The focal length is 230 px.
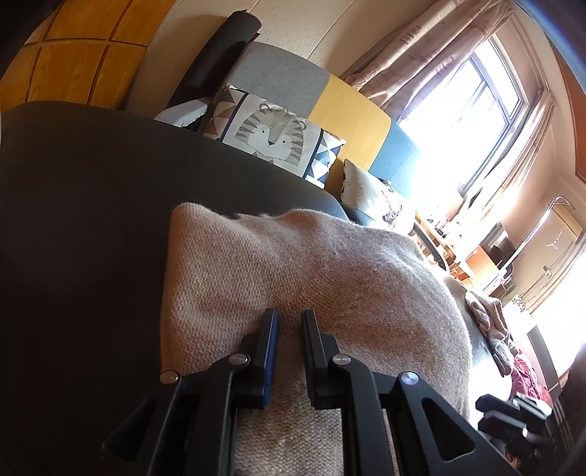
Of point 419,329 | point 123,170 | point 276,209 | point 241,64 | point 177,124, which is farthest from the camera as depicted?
point 241,64

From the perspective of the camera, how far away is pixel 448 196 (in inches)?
57.44

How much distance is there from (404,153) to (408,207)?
0.29 metres

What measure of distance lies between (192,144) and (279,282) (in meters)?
0.29

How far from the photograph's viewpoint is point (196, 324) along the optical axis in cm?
9.5

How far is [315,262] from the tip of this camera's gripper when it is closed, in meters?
0.04

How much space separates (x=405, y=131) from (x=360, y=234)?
122.4cm

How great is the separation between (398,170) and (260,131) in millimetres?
744

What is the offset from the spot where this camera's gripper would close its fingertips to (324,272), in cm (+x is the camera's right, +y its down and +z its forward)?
(2.4, -2.4, 1.6)

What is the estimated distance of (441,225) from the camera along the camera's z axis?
1.38 m

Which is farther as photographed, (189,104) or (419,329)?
(189,104)

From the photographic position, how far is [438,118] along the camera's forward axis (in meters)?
1.11

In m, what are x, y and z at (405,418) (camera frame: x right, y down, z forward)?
(0.039, 0.054, 0.053)

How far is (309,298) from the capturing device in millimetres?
132

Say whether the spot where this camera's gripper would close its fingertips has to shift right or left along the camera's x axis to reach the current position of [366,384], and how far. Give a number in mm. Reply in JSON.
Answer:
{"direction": "right", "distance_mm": 27}

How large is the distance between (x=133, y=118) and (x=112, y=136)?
0.10 metres

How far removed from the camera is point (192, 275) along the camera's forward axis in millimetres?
108

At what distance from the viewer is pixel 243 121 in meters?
0.66

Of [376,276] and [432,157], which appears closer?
[376,276]

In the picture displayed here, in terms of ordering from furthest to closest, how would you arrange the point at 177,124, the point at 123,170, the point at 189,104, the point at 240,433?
the point at 189,104, the point at 177,124, the point at 123,170, the point at 240,433

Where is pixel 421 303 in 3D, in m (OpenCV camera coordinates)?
(0.106, 0.037, 0.153)

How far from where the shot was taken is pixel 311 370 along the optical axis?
7.9 cm

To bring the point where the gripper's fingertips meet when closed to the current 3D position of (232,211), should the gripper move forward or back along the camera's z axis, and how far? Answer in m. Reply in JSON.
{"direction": "forward", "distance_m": 0.100}

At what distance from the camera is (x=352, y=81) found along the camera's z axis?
2.816 feet

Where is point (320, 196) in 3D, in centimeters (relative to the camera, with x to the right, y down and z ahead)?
(6.0, -11.2, 40.8)

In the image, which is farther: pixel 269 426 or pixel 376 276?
pixel 376 276

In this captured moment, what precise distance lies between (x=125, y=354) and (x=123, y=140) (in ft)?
0.92
